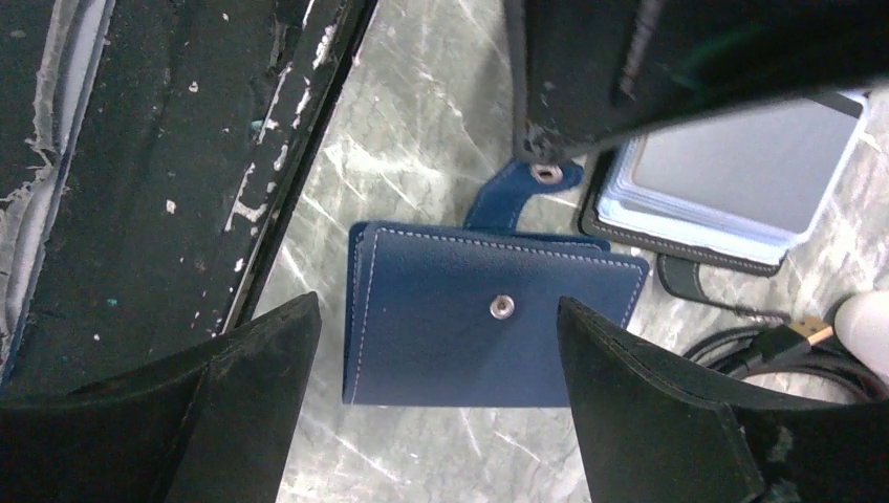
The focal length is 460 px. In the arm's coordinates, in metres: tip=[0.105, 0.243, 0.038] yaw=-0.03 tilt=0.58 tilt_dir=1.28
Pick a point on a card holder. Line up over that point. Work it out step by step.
Card holder: pixel (455, 292)
Where the gripper would land: (431, 294)
Offset right in the image ≈ 0.008 m
Offset up in the image ≈ 0.000 m
Image right, in the arm's axes = (cos(yaw), sin(yaw)) = (cos(-0.03), sin(-0.03)) = (1.000, -0.030)
Image up, in the arm's axes = (-sin(yaw), cos(yaw)) = (0.030, 1.000)
Move = offset right · image right + offset up · image up = 0.008 · (1.000, -0.030) + 0.000 · (0.030, 1.000) = (0.008, 0.000) m
Goal = tip + move = (0.105, 0.243) + (0.008, 0.000) = (0.113, 0.243) m
Length of the move = √(0.008² + 0.000²) = 0.008 m
Lined up to begin with (within 0.02 m)? 0.008 < 0.02, so yes
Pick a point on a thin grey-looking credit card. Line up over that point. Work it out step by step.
Thin grey-looking credit card: pixel (749, 162)
Where the gripper would land: (431, 294)
Offset right in the image ≈ 0.124 m
Offset up in the image ≈ 0.042 m
Image right, in the arm's axes = (cos(yaw), sin(yaw)) = (cos(-0.03), sin(-0.03)) = (1.000, -0.030)
Image up, in the arm's axes = (-sin(yaw), cos(yaw)) = (0.030, 1.000)
Move = offset right · image right + offset up · image up = 0.124 · (1.000, -0.030) + 0.042 · (0.030, 1.000) = (0.125, 0.038) m
Goal = tip + move = (0.105, 0.243) + (0.125, 0.038) = (0.230, 0.281) m
Length of the move = √(0.125² + 0.038²) = 0.131 m
Lined up to begin with (within 0.02 m)? 0.131 ≥ 0.02, so no
